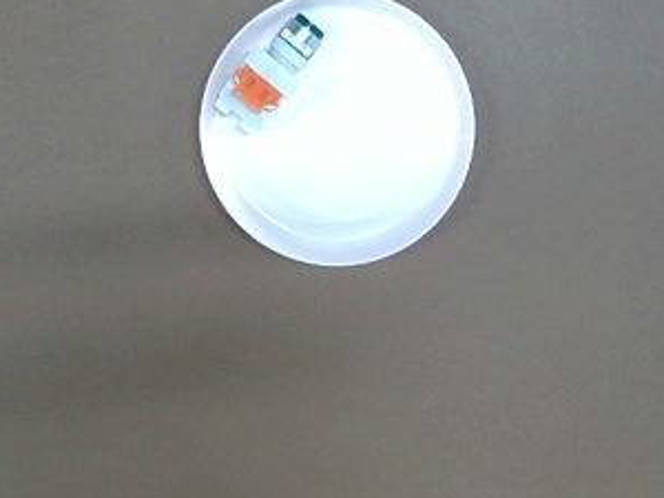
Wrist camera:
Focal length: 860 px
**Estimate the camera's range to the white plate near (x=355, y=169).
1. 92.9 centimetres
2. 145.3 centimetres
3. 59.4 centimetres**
3

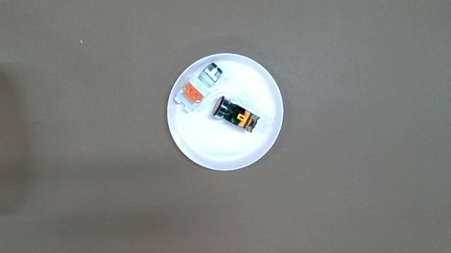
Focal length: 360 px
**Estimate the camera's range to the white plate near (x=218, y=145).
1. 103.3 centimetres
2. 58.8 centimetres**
2

